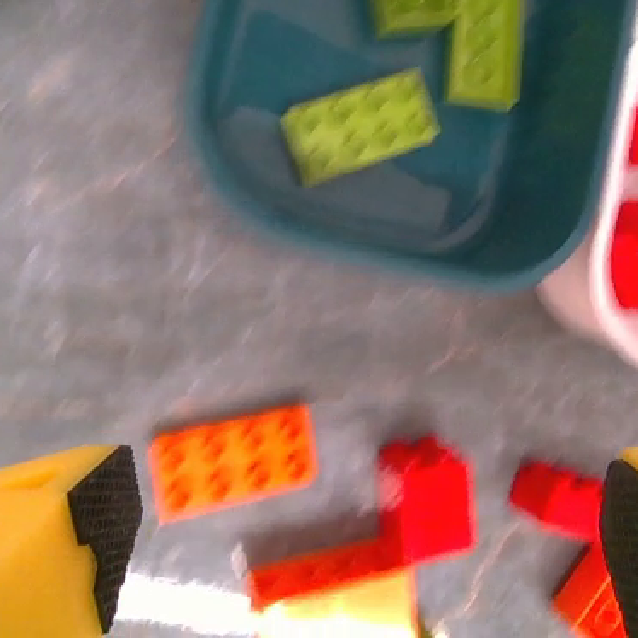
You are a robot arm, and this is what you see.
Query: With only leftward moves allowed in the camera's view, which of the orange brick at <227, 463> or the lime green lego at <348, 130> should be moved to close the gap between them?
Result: The lime green lego
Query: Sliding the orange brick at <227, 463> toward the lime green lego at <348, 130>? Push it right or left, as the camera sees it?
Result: Right
